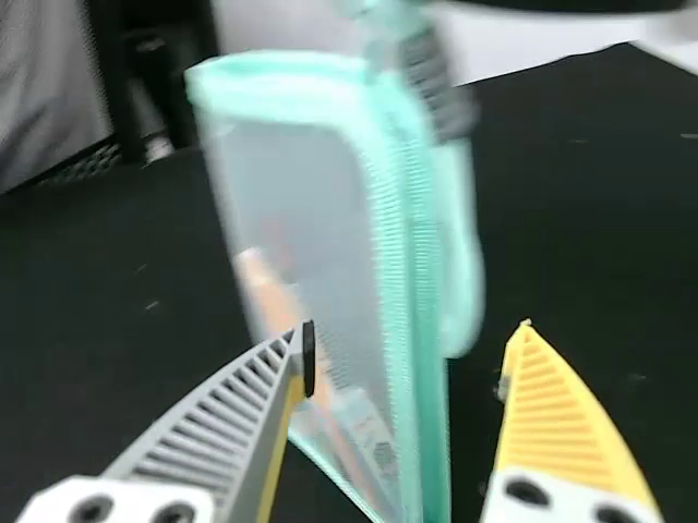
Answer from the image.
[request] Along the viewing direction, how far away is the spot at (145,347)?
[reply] Approximately 344 mm
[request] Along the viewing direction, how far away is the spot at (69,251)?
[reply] Approximately 414 mm
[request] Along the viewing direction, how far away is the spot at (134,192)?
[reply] Approximately 467 mm
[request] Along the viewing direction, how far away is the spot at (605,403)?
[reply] Approximately 317 mm
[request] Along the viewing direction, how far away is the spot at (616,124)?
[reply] Approximately 537 mm
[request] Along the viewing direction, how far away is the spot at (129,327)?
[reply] Approximately 357 mm
